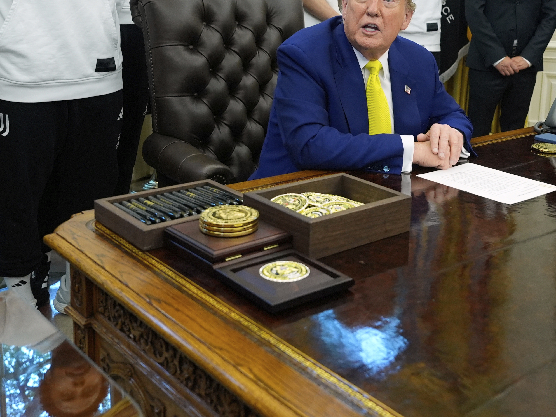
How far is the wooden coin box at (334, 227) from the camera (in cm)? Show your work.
Endpoints: (244, 195), (409, 224)
Actual span ~ 32.0 cm
Span in pixels = sqrt((409 - 244)**2 + (224 - 195)**2) = 168 px
Focal length ~ 720 px
Distance = focal length * actual span / span in pixels = 720 * 32.0 / 168 = 137.1 cm
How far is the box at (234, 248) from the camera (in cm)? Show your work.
Endpoints: (165, 239), (291, 240)
Actual span ~ 21.8 cm
Span in pixels = sqrt((291 - 165)**2 + (240 - 239)**2) = 126 px
Distance = focal length * actual span / span in pixels = 720 * 21.8 / 126 = 124.6 cm
